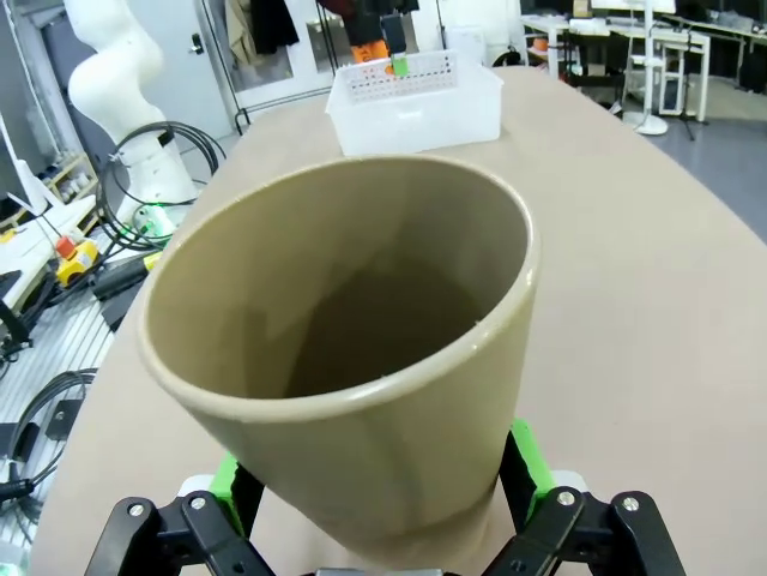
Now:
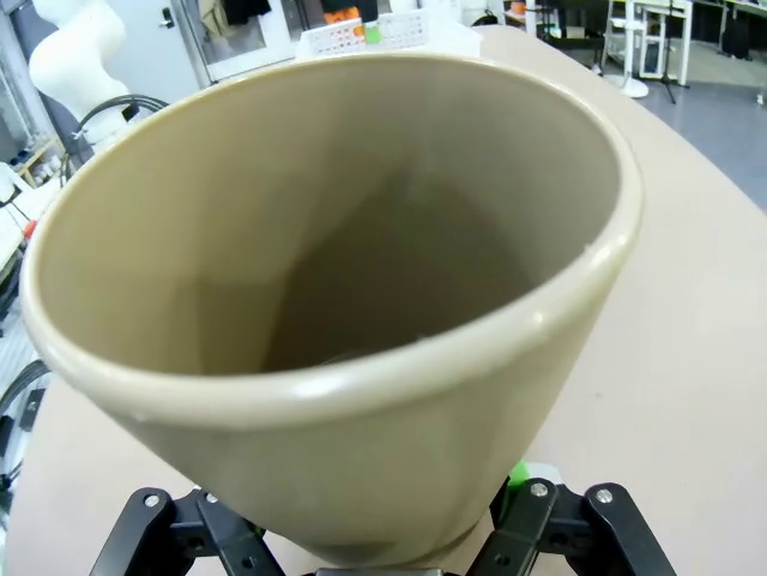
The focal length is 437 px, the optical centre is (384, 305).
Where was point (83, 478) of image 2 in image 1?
[122, 480]
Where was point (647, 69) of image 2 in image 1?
[667, 105]
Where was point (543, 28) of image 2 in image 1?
[565, 65]
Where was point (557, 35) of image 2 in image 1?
[579, 72]
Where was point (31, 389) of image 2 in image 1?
[59, 399]
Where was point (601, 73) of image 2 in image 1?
[620, 111]
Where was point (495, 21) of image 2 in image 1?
[518, 57]
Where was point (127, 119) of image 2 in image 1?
[163, 144]
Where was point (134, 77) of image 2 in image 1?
[166, 101]
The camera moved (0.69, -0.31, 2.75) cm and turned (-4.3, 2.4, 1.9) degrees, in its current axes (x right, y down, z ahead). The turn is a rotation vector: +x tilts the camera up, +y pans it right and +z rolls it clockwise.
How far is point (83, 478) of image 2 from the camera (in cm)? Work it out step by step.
Same point in image 1: (122, 480)
Lens distortion: too large to triangulate
Depth by eye ≈ 21.0 cm
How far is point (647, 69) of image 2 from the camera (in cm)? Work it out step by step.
Same point in image 1: (667, 105)
Lens distortion: too large to triangulate
Depth by eye ≈ 244.8 cm
